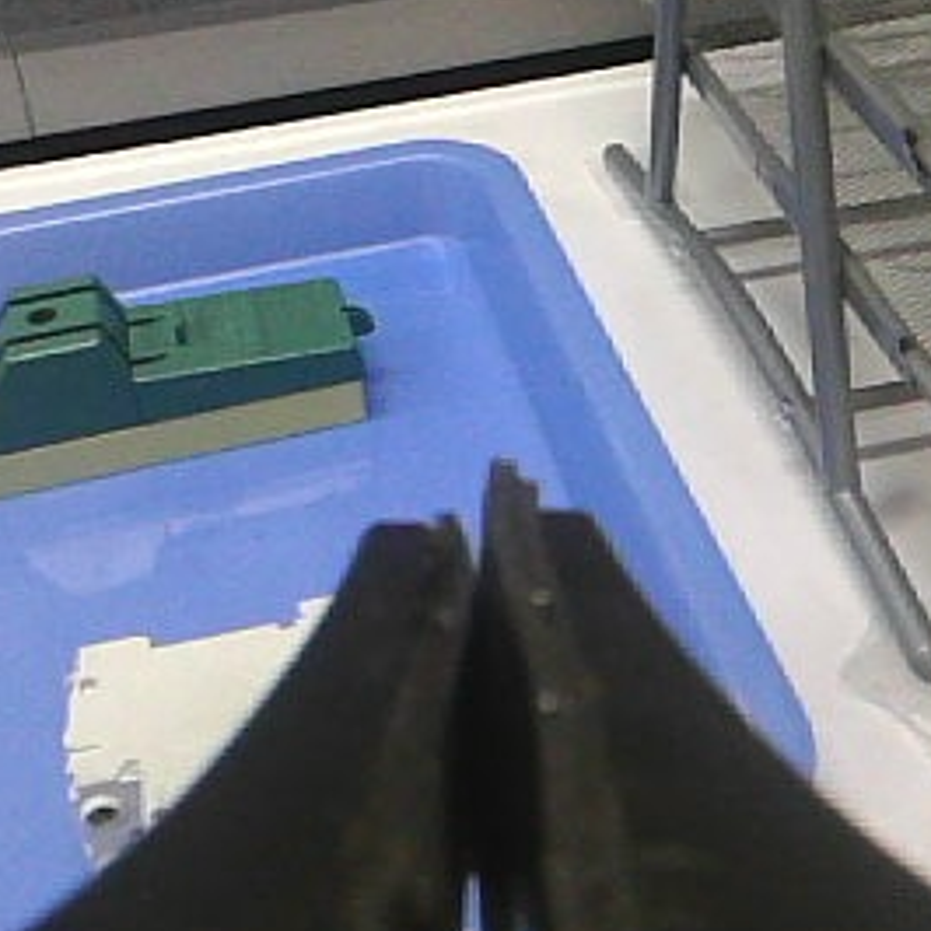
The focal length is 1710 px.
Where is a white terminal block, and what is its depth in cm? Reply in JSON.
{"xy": [159, 712], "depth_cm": 38.4}
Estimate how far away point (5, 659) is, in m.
0.455
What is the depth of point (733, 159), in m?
0.640
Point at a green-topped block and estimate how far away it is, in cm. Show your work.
Pixel: (89, 383)
Opposite edges: (117, 300), (152, 464)
Size in the image = √((152 - 117)² + (464 - 300)²) = 168 px
Physical size ≈ 5.2 cm
Depth = focal length × physical size / size in the image = 1710 × 5.2 / 168 = 52.9 cm
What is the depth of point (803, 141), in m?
0.427
